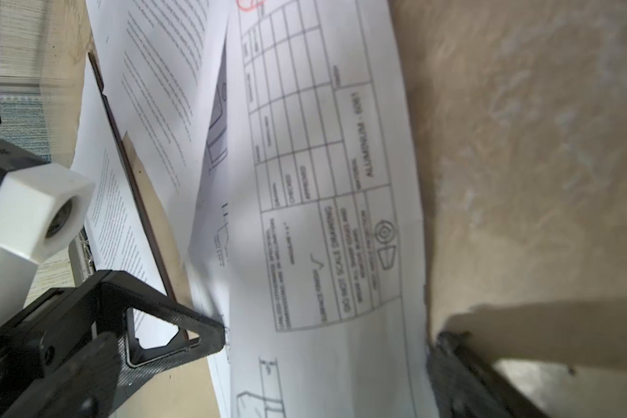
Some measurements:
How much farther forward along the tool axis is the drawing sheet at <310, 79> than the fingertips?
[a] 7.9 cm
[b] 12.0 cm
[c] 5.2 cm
[c]
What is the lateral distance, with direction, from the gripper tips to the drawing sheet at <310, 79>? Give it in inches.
right: 0.5 in
